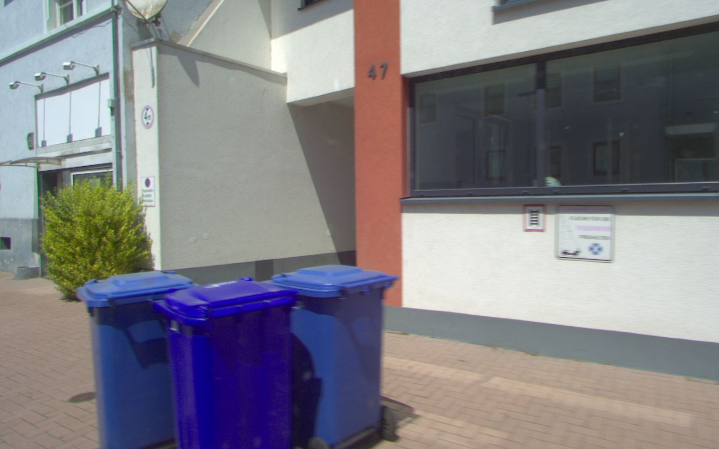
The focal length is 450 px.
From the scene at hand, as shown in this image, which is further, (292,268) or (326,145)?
(326,145)

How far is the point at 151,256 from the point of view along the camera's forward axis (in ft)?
26.6

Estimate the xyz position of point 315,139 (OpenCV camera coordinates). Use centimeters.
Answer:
(-104, -193, 1063)

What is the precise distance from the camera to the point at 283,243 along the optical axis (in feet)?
32.8

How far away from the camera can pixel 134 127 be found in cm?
815

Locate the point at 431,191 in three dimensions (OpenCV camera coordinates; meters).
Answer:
(0.82, -0.36, 5.06)

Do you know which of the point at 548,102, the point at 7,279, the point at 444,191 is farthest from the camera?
the point at 7,279

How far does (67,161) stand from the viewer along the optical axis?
30.9 feet

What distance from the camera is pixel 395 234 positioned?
5173 millimetres

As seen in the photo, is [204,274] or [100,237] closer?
[100,237]

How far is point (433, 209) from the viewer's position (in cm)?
493

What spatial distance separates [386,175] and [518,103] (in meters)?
2.54

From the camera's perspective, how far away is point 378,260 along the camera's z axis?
17.5ft

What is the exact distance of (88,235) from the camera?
24.4 feet

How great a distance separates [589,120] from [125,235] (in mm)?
15751

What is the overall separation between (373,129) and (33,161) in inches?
301

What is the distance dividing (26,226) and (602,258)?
11.7 meters

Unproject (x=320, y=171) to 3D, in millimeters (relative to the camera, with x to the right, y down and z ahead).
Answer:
(-923, -1222, 10828)

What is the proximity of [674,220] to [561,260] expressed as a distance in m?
0.95

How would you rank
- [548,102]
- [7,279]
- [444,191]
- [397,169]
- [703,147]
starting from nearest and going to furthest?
[548,102] < [397,169] < [444,191] < [703,147] < [7,279]

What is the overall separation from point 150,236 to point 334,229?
440 cm

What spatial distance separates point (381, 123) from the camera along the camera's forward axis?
17.2ft

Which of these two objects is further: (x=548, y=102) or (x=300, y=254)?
(x=300, y=254)
